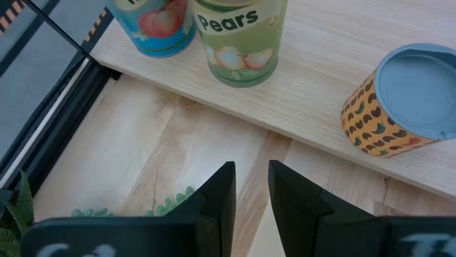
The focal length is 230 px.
[request] Sharing only one half of the picture, right or left, which half would mostly show the pepper-print can at pixel 400,110?
[reply] Right
[request] If the pepper-print can at pixel 400,110 were moved across to the opposite side of the gripper, which way would it go in the image, left or right?
[reply] Left
[request] If a waterline drawn on the image rose steadily from its bottom edge, which of the pepper-print can at pixel 400,110 or the plant at pixel 13,230 would it reach first?
[reply] The plant
[request] Were the plant at pixel 13,230 moved across to the gripper's other side, would it appear left of the gripper in the image?
[reply] No
[request] If you stood behind the camera looking the way it points, which hand would be on the side of the plant at pixel 13,230: right or left?
[reply] Left
